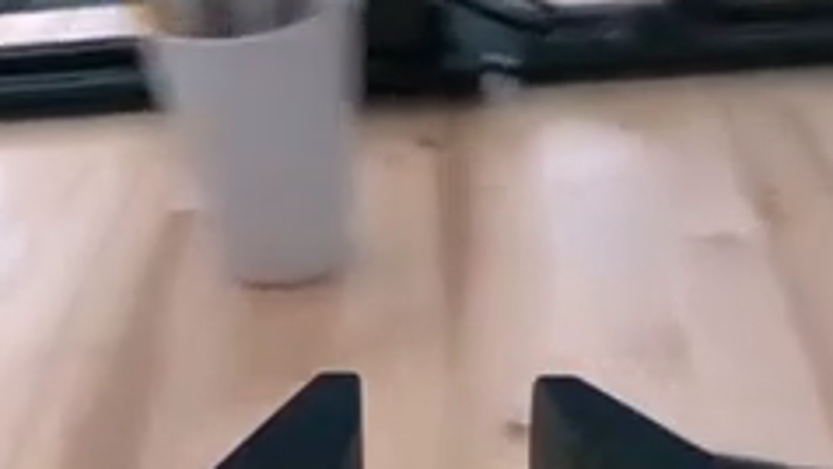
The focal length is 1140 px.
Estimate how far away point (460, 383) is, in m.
0.430
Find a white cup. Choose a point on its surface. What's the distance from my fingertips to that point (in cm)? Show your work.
Where the fingertips would meet: pixel (454, 436), depth ≈ 11.0 cm
White cup: pixel (257, 89), depth ≈ 43.4 cm
Forward = object depth − fingertip depth = 43.4 − 11.0 = 32.4 cm
Right of the fingertips ≈ -4.5 cm
Down from the fingertips ≈ -7.6 cm
Straight-line distance = √(forward² + right² + down²) = √(32.4² + (-4.5)² + (-7.6)²) = 33.6 cm
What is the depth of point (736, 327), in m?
0.440
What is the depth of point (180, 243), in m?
0.538
